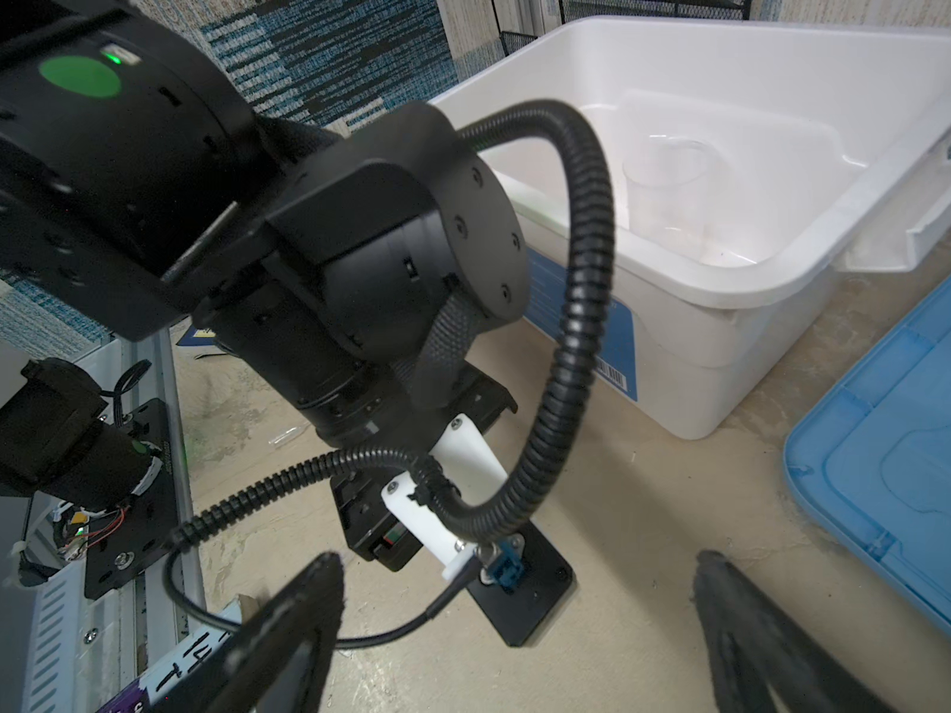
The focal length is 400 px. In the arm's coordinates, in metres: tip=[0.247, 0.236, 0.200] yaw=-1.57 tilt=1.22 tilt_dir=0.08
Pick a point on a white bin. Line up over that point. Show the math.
White bin: pixel (829, 112)
Going straight down, the gripper lands at: (587, 675)
Gap right in the picture: about 0.215 m
Gap up in the picture: about 0.275 m
Picture right, in the arm's axes = (cos(yaw), sin(yaw)) = (cos(-1.57), sin(-1.57)) = (0.001, -1.000)
Picture up, in the arm's axes = (-sin(yaw), cos(yaw)) = (1.000, 0.001)
Move = gap right * picture right + gap up * picture up = 0.215 * (0.001, -1.000) + 0.275 * (1.000, 0.001) = (0.275, -0.215) m
New position = tip + move = (0.247, 0.236) + (0.275, -0.215) = (0.522, 0.021) m
Length of the move = sqrt(0.275^2 + (-0.215)^2) = 0.349 m
Lined up already (within 0.02 m)? 0.349 >= 0.02, so no
